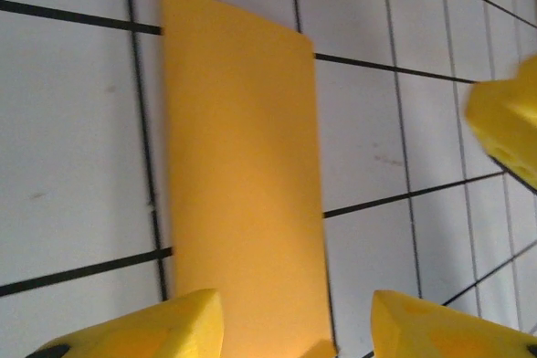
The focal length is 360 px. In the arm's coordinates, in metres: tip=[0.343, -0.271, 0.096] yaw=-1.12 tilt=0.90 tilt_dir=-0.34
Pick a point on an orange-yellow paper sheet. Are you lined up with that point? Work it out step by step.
Orange-yellow paper sheet: pixel (240, 70)
Going straight down, the gripper lands at: (163, 271)
Offset right in the picture ≈ 0.035 m
Offset up in the picture ≈ 0.101 m
Picture right, in the arm's axes = (cos(yaw), sin(yaw)) = (cos(-1.12), sin(-1.12)) = (0.436, -0.900)
Picture up, in the arm's axes = (-sin(yaw), cos(yaw)) = (0.900, 0.436)
Move = offset right × picture right + offset up × picture up = 0.035 × (0.436, -0.900) + 0.101 × (0.900, 0.436) = (0.106, 0.013) m
Target = tip + move = (0.343, -0.271) + (0.106, 0.013) = (0.449, -0.258) m
Length of the move = √(0.106² + 0.013²) = 0.107 m
Lined up (within 0.02 m)? 0.107 ≥ 0.02, so no
